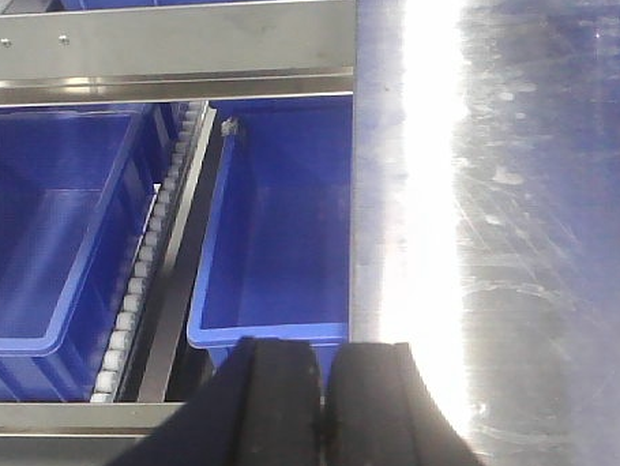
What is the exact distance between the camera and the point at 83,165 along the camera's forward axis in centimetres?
112.6

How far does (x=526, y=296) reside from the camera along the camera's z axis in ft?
0.857

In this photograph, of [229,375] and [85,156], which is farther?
[85,156]

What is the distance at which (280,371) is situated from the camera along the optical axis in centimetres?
11.0

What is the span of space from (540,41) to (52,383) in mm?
700

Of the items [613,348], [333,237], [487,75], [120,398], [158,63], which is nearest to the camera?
[613,348]

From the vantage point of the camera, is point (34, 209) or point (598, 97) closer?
point (598, 97)

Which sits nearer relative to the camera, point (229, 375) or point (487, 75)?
point (229, 375)

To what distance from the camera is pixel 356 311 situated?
26.1cm

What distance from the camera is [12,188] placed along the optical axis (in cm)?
115.1

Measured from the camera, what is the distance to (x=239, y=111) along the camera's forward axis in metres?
1.040

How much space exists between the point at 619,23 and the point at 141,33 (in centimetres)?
38.0

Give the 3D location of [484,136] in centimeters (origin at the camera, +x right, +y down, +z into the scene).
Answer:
(9.1, -5.1, 35.5)

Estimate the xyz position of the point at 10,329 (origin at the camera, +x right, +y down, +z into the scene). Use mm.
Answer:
(-428, 137, 968)

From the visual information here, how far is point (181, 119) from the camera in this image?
4.267 feet

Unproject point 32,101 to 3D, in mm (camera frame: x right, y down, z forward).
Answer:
(-268, -127, 651)

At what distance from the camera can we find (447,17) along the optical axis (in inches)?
19.18

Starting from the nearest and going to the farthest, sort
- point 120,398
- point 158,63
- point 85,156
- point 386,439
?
point 386,439, point 158,63, point 120,398, point 85,156

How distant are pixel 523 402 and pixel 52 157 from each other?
3.399 feet

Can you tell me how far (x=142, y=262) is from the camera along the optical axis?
1.060m

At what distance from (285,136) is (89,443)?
1.851 feet

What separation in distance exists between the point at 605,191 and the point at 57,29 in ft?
1.566

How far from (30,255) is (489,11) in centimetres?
82.9
